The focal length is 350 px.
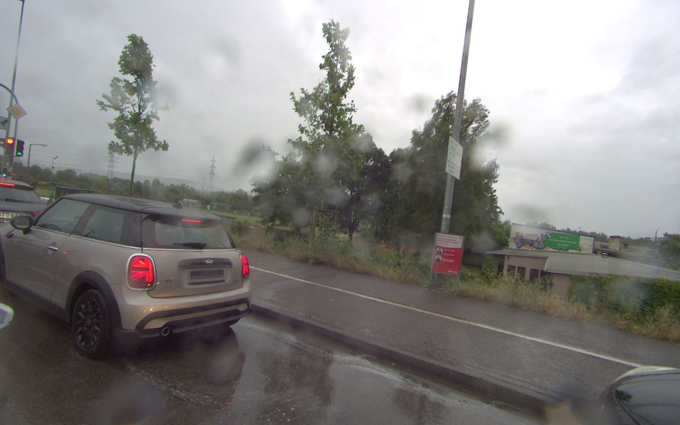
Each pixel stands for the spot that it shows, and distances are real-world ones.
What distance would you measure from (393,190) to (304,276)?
102 feet

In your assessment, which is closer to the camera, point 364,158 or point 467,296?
point 467,296

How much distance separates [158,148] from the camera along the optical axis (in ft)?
55.3

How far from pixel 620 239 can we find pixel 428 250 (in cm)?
3784

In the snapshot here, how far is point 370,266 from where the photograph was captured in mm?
8968

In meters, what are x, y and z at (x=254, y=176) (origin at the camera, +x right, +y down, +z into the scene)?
(-10.93, -5.51, 44.00)

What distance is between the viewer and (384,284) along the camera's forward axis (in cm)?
784

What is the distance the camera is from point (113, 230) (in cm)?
384

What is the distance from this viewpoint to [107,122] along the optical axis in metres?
20.5

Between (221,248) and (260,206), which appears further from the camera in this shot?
(260,206)

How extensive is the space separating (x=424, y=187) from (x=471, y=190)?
6.23 meters

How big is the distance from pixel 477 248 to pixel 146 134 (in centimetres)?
4933

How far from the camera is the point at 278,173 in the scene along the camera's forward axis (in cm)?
4826

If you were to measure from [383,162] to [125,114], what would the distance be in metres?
26.7

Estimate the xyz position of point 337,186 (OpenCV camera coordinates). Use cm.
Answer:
(-47, -371, 3765)

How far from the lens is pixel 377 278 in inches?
335

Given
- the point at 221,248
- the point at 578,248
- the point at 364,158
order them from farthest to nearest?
the point at 578,248
the point at 364,158
the point at 221,248

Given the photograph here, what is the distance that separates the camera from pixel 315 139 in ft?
35.6

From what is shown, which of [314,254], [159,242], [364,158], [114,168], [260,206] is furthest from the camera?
[260,206]

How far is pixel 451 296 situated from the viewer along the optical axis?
7.50m

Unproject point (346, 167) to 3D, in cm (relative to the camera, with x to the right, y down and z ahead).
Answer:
(16, -168, 1115)

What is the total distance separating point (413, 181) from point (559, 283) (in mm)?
17333

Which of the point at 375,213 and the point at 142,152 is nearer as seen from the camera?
the point at 142,152
